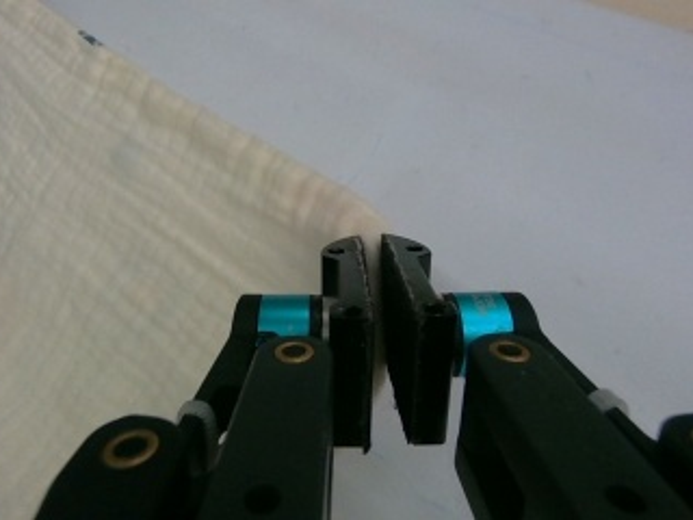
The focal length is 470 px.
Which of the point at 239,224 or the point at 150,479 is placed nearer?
the point at 150,479

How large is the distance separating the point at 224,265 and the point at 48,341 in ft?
0.23

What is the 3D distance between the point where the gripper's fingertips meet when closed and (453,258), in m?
0.06

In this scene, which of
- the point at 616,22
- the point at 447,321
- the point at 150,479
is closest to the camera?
the point at 150,479

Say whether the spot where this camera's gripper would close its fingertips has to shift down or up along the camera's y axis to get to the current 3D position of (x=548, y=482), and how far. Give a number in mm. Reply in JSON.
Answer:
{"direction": "down", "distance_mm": 16}

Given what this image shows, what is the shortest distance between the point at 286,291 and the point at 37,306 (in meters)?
0.10

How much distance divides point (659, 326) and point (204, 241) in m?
0.15

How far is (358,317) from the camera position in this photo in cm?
7.7

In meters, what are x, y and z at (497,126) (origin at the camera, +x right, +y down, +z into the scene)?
(0.058, -0.052, 0.185)

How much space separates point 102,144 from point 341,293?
0.578 feet

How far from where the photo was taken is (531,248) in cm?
15.9

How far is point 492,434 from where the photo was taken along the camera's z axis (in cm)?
6.3

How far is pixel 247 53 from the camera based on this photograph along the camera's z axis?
0.739 ft

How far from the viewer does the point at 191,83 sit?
0.722 feet

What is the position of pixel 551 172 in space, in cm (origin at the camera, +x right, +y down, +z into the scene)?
(7.3, -3.2, 17.2)

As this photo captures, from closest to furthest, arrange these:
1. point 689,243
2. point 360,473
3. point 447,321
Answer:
point 447,321 < point 360,473 < point 689,243

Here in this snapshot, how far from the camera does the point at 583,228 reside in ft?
0.53

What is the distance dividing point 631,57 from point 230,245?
0.17m

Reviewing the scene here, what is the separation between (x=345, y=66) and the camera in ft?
0.69

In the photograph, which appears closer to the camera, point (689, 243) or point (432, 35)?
point (689, 243)

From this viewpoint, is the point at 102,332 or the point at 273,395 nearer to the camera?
the point at 273,395

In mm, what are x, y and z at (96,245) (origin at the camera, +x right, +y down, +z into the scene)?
(-100, -6, 182)

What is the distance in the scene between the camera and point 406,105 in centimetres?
19.6

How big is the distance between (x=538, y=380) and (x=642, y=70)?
0.587 feet

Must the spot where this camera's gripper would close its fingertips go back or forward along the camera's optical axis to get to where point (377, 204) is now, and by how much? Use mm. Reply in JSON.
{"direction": "forward", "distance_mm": 62}

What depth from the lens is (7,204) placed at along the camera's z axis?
0.20m

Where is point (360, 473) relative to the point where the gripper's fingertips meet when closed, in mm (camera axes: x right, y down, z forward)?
(1, 54, 20)
